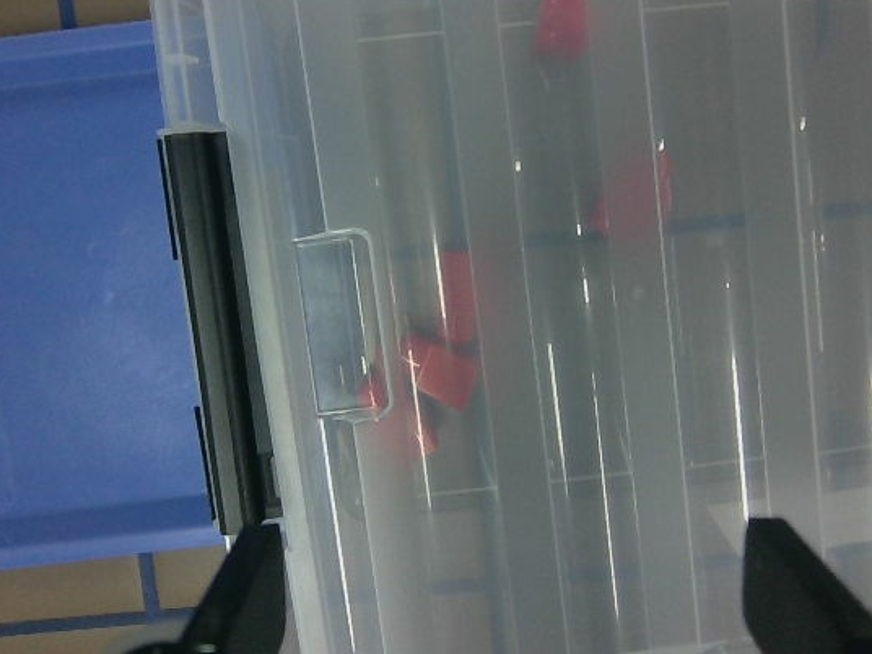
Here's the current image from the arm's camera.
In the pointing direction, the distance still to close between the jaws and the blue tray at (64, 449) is 12.9 in.
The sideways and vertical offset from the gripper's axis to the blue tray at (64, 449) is 10.7 in left and 4.0 in down.
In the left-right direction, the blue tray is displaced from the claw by 10.7 in left.
